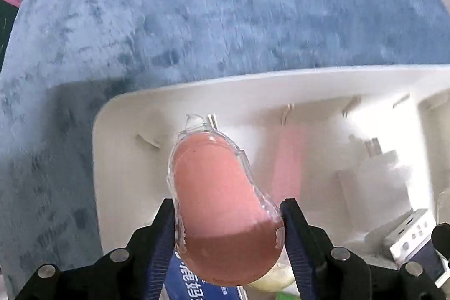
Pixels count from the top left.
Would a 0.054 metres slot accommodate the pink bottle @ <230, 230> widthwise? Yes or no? Yes
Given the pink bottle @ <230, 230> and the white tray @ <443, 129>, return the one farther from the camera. Of the pair the pink bottle @ <230, 230> and the white tray @ <443, 129>, the one farther out is the white tray.
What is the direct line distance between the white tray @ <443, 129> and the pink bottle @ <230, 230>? Between the white tray @ <443, 129> and the pink bottle @ <230, 230>, the distance is 24.8 centimetres.
